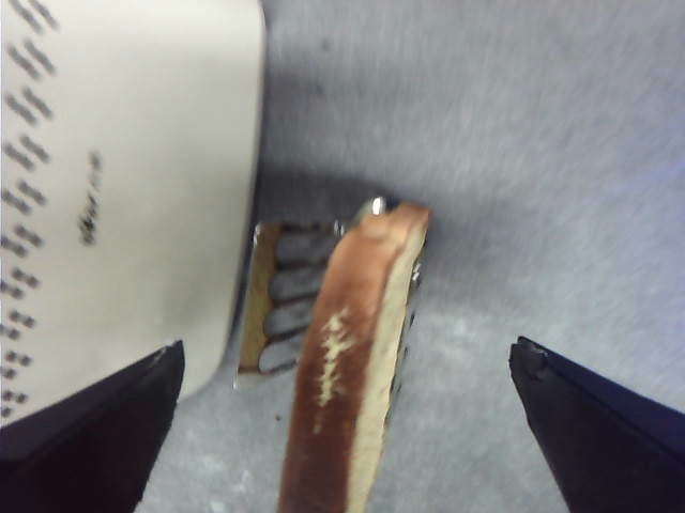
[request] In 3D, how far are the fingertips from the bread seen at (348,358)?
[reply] roughly 0.007m
